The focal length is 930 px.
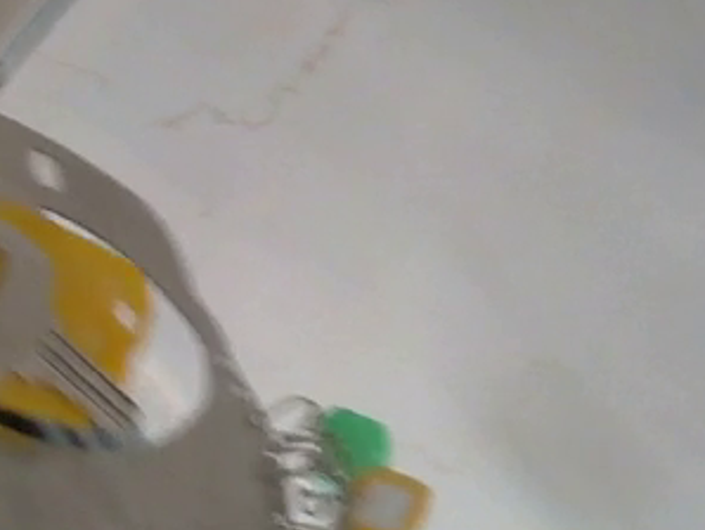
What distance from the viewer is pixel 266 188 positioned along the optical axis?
19.06 inches

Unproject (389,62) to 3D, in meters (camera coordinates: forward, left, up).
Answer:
(0.477, -0.017, 0.102)

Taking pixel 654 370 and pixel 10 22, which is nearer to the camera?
pixel 654 370

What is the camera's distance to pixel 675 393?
369 mm

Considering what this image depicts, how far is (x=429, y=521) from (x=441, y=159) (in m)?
0.163

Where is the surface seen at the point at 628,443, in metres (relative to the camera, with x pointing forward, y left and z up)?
(0.369, -0.101, -0.067)

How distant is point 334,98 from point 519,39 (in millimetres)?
95

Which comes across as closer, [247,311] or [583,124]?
[583,124]

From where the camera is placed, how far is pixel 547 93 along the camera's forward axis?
43.3 cm

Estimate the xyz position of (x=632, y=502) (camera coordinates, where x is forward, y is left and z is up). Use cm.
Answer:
(36.2, -10.1, -8.7)

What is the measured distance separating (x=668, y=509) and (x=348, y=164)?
8.29 inches

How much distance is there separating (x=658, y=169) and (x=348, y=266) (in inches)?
5.47

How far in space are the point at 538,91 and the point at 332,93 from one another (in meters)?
0.106

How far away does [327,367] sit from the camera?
1.425 feet

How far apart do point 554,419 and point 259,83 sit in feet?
0.796

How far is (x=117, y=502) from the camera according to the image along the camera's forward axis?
0.475 ft

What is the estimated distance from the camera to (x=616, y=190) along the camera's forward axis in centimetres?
40.4

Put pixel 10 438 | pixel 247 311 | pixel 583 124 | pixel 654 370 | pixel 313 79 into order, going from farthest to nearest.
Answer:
pixel 313 79
pixel 247 311
pixel 583 124
pixel 654 370
pixel 10 438

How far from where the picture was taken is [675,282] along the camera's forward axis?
1.253 ft

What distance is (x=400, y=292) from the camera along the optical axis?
1.413ft

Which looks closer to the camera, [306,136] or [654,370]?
[654,370]

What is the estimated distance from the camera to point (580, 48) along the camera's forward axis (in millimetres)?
433

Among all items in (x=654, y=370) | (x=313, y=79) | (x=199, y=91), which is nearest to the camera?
(x=654, y=370)
